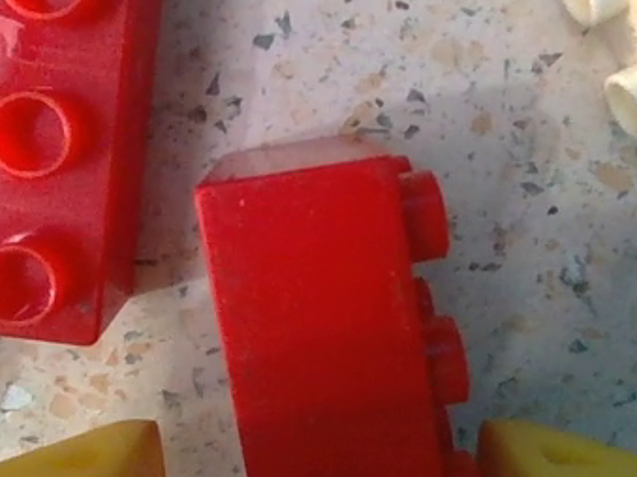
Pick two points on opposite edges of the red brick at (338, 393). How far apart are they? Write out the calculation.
Physical size ≈ 2.4 cm
Endpoints: (235, 412), (467, 371)
Size in the image = √((467 - 235)² + (412 - 371)²) = 236 px
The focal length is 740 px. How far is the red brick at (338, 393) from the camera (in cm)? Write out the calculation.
Depth = focal length × physical size / size in the image = 740 × 2.4 / 236 = 7.5 cm
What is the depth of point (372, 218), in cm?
7.0
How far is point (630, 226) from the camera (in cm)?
10.2
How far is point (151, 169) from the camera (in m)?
0.100
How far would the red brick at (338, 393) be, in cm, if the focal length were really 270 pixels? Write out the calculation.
Depth = focal length × physical size / size in the image = 270 × 2.4 / 236 = 2.7 cm
